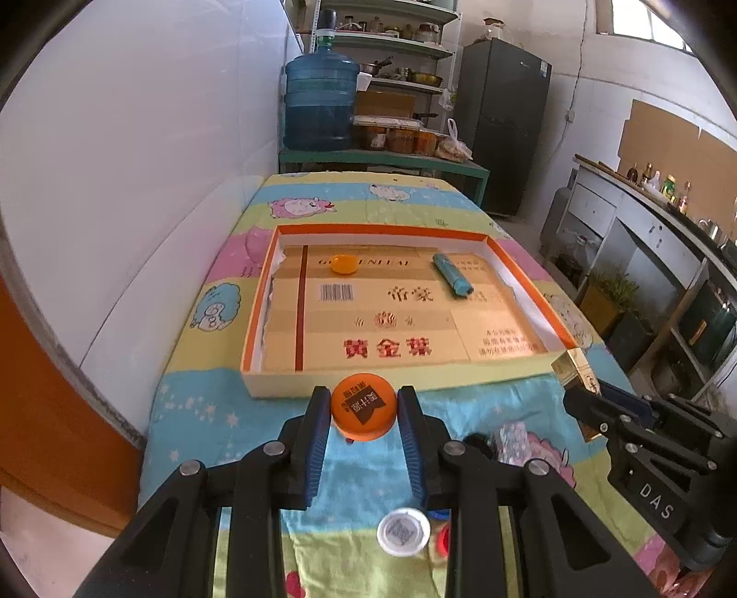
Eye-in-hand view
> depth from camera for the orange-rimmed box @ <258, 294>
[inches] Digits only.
9.2
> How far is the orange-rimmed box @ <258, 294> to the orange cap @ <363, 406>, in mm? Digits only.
160
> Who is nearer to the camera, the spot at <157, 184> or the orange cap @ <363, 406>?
orange cap @ <363, 406>
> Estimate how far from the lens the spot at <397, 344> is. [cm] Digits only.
24.6
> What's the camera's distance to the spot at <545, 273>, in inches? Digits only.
15.4
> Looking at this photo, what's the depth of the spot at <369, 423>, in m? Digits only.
0.114
